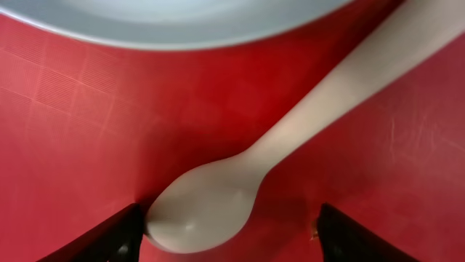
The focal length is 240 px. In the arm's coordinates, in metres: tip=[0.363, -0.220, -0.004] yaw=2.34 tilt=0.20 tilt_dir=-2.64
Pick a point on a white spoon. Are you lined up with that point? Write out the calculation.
White spoon: at (199, 211)
Going straight down, the gripper lands at: (230, 215)
Error right in the picture ≈ -0.013 m
Error up in the picture ≈ 0.004 m
Picture right, in the arm's axes = (cos(yaw), sin(yaw)) = (cos(2.34), sin(2.34)) = (-0.696, 0.718)
Picture up, in the arm's axes = (-sin(yaw), cos(yaw)) = (-0.718, -0.696)
Move = error right * picture right + error up * picture up = -0.013 * (-0.696, 0.718) + 0.004 * (-0.718, -0.696) = (0.006, -0.012) m
New position = tip + move = (0.363, -0.220) + (0.006, -0.012) = (0.369, -0.232) m
Distance to move = sqrt(0.006^2 + (-0.012)^2) = 0.013 m
Lined up (within 0.02 m)? 0.013 < 0.02, so yes
